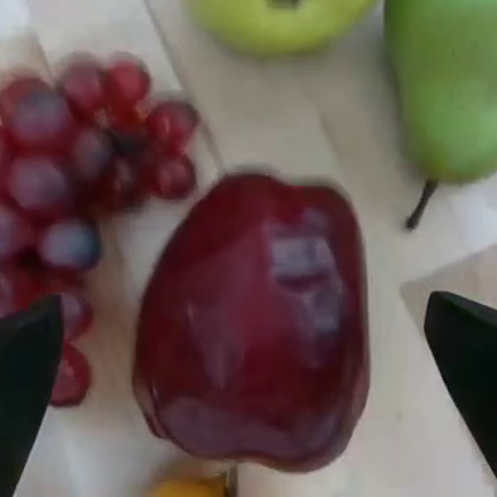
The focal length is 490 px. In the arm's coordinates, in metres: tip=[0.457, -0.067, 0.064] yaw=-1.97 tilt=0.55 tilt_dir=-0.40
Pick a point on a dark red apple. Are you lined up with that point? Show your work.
Dark red apple: at (255, 331)
Spot straight below the gripper: (243, 317)
Gap right in the picture: about 0.003 m
Gap up in the picture: about -0.003 m
Picture right, in the arm's axes = (cos(yaw), sin(yaw)) = (cos(-1.97), sin(-1.97)) = (-0.389, -0.921)
Picture up, in the arm's axes = (-sin(yaw), cos(yaw)) = (0.921, -0.389)
Move = gap right * picture right + gap up * picture up = 0.003 * (-0.389, -0.921) + (-0.003) * (0.921, -0.389) = (-0.004, -0.002) m
Goal = tip + move = (0.457, -0.067) + (-0.004, -0.002) = (0.453, -0.069) m
Length of the move = sqrt((-0.004)^2 + (-0.002)^2) = 0.004 m
Lined up (within 0.02 m)? 0.004 < 0.02, so yes
